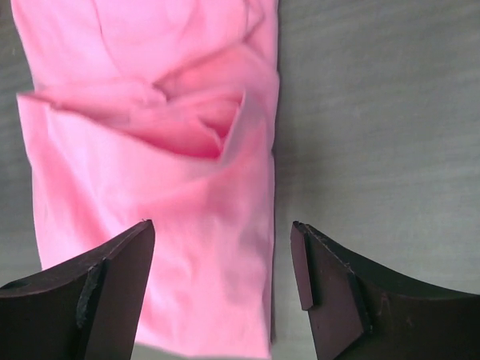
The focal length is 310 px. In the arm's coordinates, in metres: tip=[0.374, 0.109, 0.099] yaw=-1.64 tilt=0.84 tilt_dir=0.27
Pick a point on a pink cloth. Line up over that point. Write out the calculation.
Pink cloth: pixel (148, 115)
Going straight down, the gripper lands at: (256, 210)
Gap right in the image ~ -0.075 m
Gap up in the image ~ 0.063 m
Image right, in the arm's axes = (cos(yaw), sin(yaw)) = (cos(-1.64), sin(-1.64)) = (-0.069, -0.998)
Image up, in the arm's axes = (-sin(yaw), cos(yaw)) = (0.998, -0.069)
Move = gap right * image right + gap up * image up = -0.075 * (-0.069, -0.998) + 0.063 * (0.998, -0.069) = (0.068, 0.071) m
New position = tip + move = (0.374, 0.109) + (0.068, 0.071) = (0.442, 0.180) m
Distance to move = sqrt(0.068**2 + 0.071**2) = 0.098 m
Lined up before the move (within 0.02 m)? 0.098 >= 0.02, so no
